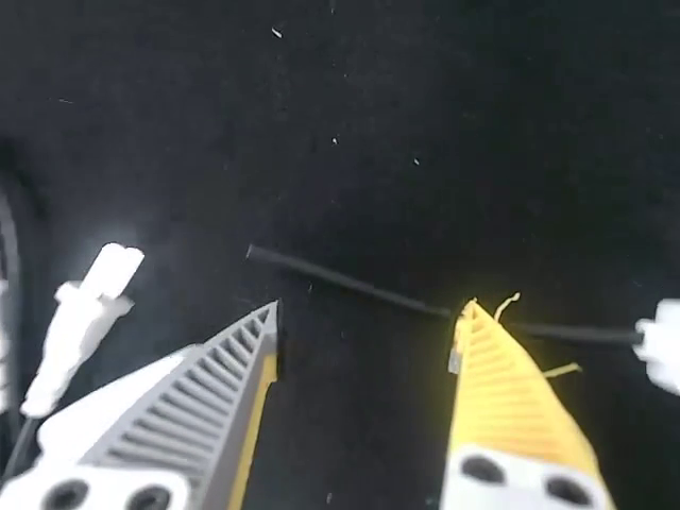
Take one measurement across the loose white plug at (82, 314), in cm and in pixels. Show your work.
Physical size ≈ 5.2 cm
Edge pixels: (31, 383), (133, 247)
Size in the image = √((133 - 31)² + (383 - 247)²) = 170 px
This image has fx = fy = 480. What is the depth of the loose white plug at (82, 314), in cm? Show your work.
Depth = focal length · physical size / size in the image = 480 · 5.2 / 170 = 14.7 cm
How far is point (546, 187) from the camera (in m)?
0.166
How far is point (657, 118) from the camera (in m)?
0.169
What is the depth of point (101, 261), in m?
0.148
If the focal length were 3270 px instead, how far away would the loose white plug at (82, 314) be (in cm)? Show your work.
Depth = focal length · physical size / size in the image = 3270 · 5.2 / 170 = 100.0 cm
